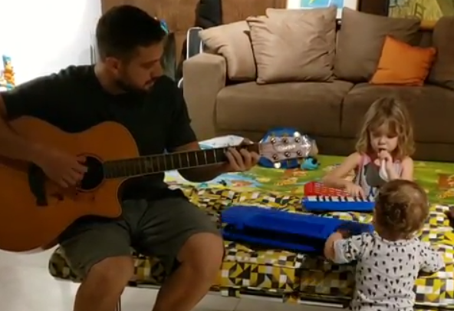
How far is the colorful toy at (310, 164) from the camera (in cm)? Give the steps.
Opposite edges: (300, 163), (319, 163)
Physical span ≈ 8.7 cm
Span in the image = 319 - 300 = 19 px
Focal length ≈ 680 px
Distance = focal length × physical span / span in the image = 680 × 8.7 / 19 = 311.4 cm
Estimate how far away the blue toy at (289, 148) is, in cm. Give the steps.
Opposite edges: (260, 149), (317, 149)
Physical span ≈ 27.9 cm
Span in the image = 317 - 260 = 57 px
Distance = focal length × physical span / span in the image = 680 × 27.9 / 57 = 332.8 cm
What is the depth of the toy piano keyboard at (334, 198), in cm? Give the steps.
Opposite edges: (303, 193), (374, 200)
Physical span ≈ 23.3 cm
Span in the image = √((374 - 303)² + (200 - 193)²) = 71 px
Distance = focal length × physical span / span in the image = 680 × 23.3 / 71 = 223.2 cm
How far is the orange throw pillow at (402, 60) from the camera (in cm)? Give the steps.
Opposite edges: (379, 59), (428, 72)
Physical span ≈ 28.7 cm
Span in the image = √((428 - 379)² + (72 - 59)²) = 51 px
Distance = focal length × physical span / span in the image = 680 × 28.7 / 51 = 382.7 cm
